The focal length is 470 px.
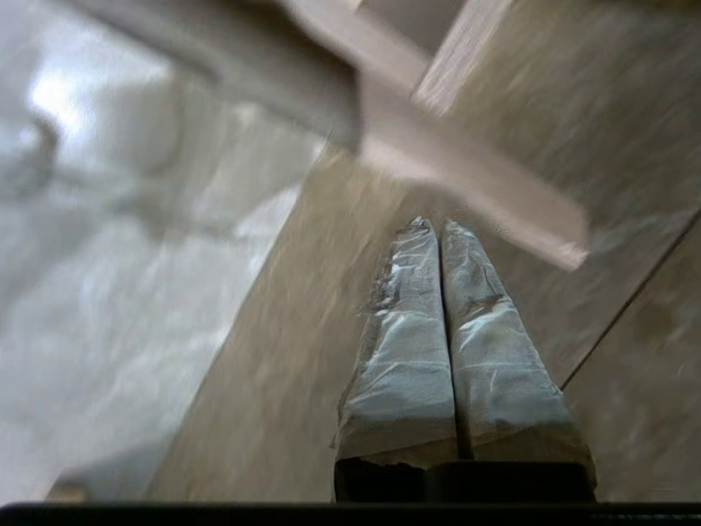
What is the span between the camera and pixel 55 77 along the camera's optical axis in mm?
429

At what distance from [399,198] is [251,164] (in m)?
0.210

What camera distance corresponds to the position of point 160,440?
73.6cm

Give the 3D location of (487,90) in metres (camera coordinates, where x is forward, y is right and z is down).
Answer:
(0.319, 0.095, -0.120)

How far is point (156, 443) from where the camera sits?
0.740 meters

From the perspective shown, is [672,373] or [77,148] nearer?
[672,373]

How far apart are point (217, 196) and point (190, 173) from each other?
0.122 feet

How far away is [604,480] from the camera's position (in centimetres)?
18.9

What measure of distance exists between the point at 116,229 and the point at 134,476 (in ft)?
1.517

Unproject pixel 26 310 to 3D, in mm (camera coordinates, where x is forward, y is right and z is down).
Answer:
(546, -355, 52)

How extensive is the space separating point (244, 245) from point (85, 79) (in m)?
0.223

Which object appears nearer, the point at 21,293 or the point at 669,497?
the point at 669,497

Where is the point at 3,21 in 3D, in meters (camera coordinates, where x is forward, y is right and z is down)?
(0.401, -0.277, -0.194)

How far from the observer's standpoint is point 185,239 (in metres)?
0.543

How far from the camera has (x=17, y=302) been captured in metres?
0.536

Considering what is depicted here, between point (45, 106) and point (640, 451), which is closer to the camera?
point (640, 451)

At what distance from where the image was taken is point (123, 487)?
0.778 meters

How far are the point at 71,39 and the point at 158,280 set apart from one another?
255mm

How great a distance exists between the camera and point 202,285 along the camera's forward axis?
1.908ft

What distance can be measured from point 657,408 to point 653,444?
14 mm

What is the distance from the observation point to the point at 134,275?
1.809ft
